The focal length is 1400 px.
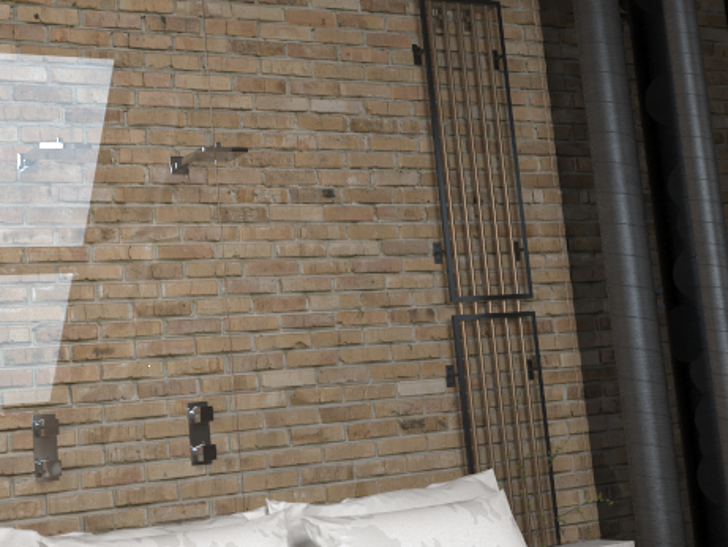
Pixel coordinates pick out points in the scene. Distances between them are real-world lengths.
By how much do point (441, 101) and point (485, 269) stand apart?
0.63 m

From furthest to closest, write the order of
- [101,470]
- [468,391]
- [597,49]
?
1. [597,49]
2. [468,391]
3. [101,470]

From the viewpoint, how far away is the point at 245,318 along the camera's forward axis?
15.0 feet

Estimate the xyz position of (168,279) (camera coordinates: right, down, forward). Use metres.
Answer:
(-0.62, 0.02, 4.46)

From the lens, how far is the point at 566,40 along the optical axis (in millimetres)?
6628

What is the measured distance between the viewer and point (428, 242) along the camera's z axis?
499 cm

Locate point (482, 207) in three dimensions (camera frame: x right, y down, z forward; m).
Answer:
(0.44, -0.24, 5.13)

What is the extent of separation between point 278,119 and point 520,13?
3.87 feet

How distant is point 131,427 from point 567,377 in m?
1.72

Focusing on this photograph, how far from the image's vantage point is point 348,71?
4.92m

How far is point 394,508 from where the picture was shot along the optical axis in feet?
14.3

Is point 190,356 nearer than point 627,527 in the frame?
Yes

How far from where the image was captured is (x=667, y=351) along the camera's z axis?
6.11m

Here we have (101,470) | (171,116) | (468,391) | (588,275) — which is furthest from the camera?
(588,275)

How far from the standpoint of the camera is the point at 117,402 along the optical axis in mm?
4319

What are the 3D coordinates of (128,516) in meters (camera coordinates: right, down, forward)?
(-0.71, 0.73, 4.29)

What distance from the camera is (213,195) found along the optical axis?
458 cm

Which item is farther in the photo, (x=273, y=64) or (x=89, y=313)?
(x=273, y=64)

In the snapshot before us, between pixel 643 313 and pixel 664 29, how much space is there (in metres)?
1.25

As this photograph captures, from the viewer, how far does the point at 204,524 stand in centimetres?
412

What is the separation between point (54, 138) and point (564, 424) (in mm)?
2134

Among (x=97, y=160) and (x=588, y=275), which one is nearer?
(x=97, y=160)

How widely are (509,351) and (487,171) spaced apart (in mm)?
668
